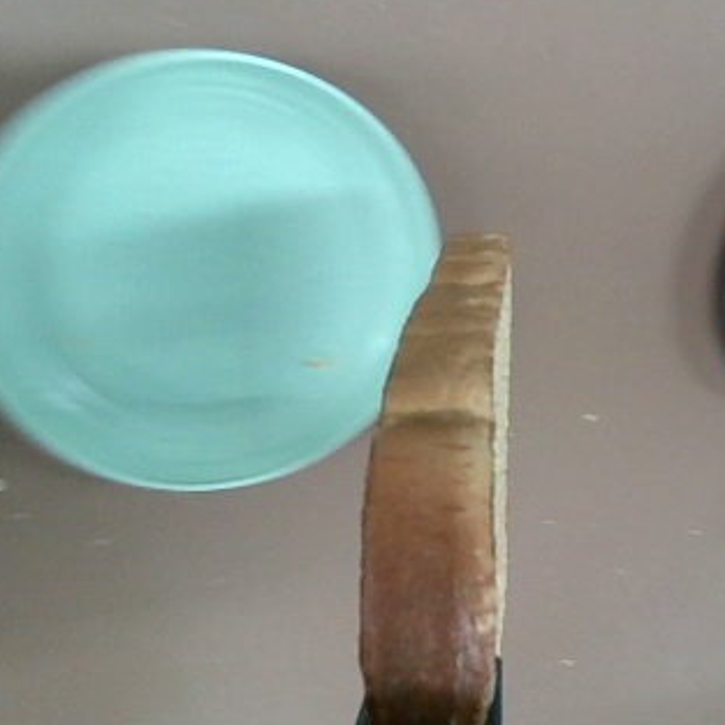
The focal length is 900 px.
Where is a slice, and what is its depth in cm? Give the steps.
Location: (434, 499)
Endpoints: (362, 572), (503, 575)
Apparent size = sqrt((503 - 362)^2 + (575 - 572)^2) = 141 px
Real size ≈ 1.8 cm
Distance = focal length * real size / apparent size = 900 * 1.8 / 141 = 11.5 cm
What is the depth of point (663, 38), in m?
0.440
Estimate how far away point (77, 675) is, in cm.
44.7
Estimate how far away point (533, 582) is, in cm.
54.0
